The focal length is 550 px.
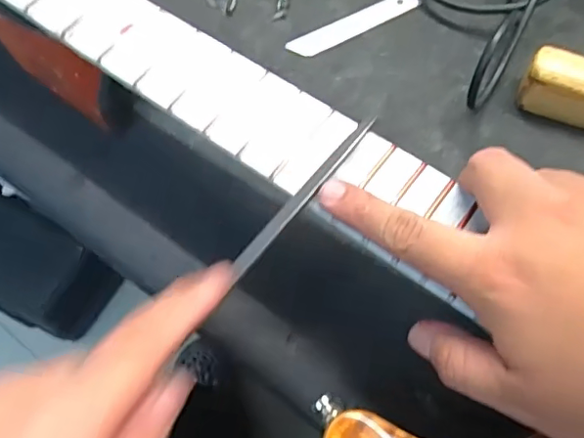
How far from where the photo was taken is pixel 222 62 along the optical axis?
30.9cm

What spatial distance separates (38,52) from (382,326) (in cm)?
26.1

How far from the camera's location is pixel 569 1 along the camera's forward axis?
403 millimetres

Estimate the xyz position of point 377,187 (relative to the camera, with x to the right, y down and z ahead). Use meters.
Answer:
(0.042, -0.016, 0.271)

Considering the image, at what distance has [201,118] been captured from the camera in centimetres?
29.4

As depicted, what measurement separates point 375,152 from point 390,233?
6.1cm

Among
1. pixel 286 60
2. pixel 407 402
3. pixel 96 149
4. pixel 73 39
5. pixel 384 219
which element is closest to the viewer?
pixel 384 219

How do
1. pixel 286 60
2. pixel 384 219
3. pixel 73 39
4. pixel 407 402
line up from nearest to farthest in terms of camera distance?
pixel 384 219, pixel 407 402, pixel 73 39, pixel 286 60

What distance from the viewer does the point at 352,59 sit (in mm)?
397

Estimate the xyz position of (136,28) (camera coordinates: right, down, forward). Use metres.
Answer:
(-0.085, -0.105, 0.324)

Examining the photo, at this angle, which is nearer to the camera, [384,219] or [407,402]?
[384,219]

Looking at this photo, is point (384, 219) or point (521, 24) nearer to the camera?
point (384, 219)

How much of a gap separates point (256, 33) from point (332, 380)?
0.254m

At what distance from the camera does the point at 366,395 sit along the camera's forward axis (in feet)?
0.973

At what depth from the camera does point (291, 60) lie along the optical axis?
0.398 meters

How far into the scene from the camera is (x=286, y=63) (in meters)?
0.397

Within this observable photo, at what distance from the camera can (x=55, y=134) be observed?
37.1cm

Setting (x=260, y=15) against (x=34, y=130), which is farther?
(x=260, y=15)

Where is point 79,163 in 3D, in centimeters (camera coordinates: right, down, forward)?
(-13.2, -3.4, 36.6)

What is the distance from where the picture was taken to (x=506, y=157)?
0.237 metres

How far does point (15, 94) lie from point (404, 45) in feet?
0.864

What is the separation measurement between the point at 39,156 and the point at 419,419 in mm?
286

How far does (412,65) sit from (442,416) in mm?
240
